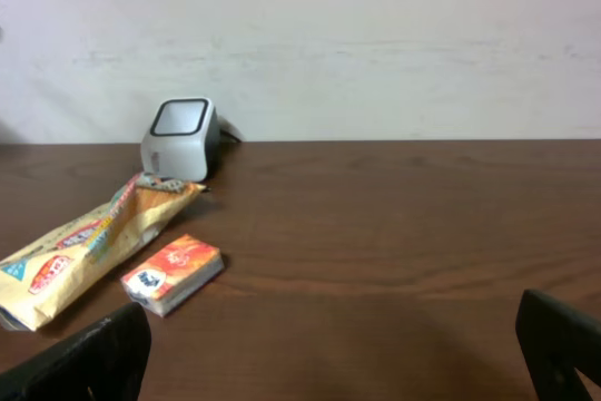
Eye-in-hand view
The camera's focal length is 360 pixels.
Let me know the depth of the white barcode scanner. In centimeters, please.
47.6 cm

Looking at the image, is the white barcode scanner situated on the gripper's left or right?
left

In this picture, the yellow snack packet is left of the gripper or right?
left

